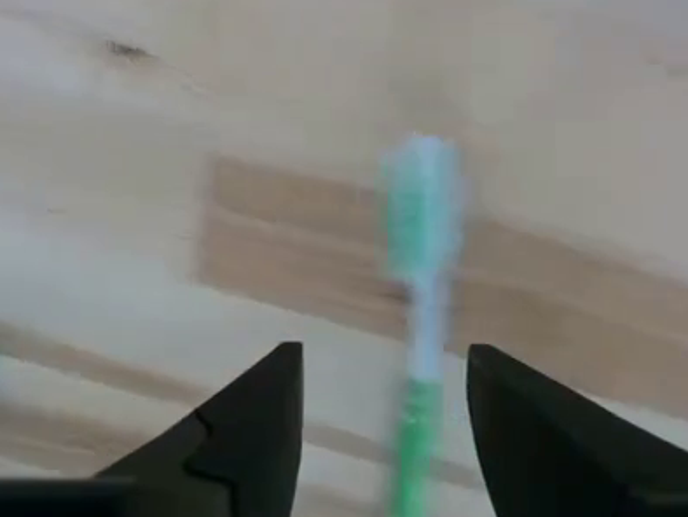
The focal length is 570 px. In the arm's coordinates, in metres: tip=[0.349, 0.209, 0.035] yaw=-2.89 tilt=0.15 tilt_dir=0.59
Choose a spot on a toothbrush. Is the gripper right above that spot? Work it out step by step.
Toothbrush: pixel (423, 173)
Going straight down, the gripper lands at: (397, 270)
Gap right in the picture ≈ 0.005 m
Gap up in the picture ≈ 0.027 m
Picture right, in the arm's axes = (cos(yaw), sin(yaw)) = (cos(-2.89), sin(-2.89)) = (-0.969, -0.249)
Picture up, in the arm's axes = (-sin(yaw), cos(yaw)) = (0.249, -0.969)
Move = gap right · picture right + gap up · picture up = 0.005 · (-0.969, -0.249) + 0.027 · (0.249, -0.969) = (0.002, -0.027) m
Target = tip + move = (0.349, 0.209) + (0.002, -0.027) = (0.351, 0.182) m
Distance to move = √(0.002² + (-0.027)²) = 0.027 m
Lined up (within 0.02 m)? 0.027 ≥ 0.02, so no
